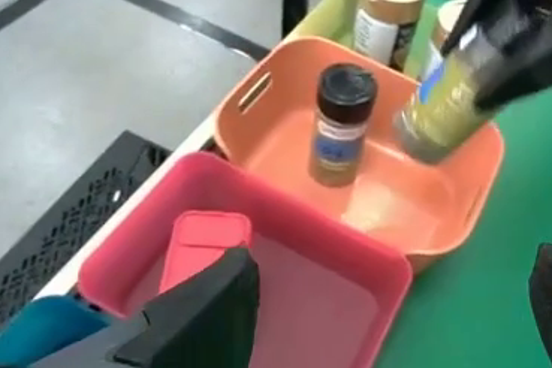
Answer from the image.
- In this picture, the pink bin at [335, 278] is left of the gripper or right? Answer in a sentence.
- With respect to the fingers, the pink bin at [335, 278] is located on the left.
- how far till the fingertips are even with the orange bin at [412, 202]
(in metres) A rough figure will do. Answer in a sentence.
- Along where the gripper points, the separation between its tips and the orange bin at [412, 202] is 0.31 m.
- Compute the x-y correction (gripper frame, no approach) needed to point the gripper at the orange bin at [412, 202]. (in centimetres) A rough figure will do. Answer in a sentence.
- The in-plane displacement from the gripper axis to the orange bin at [412, 202] amounts to 5 cm right and 11 cm down.
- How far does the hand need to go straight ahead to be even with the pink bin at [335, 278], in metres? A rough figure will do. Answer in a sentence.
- Along where the gripper points, the separation between its tips and the pink bin at [335, 278] is 0.24 m.
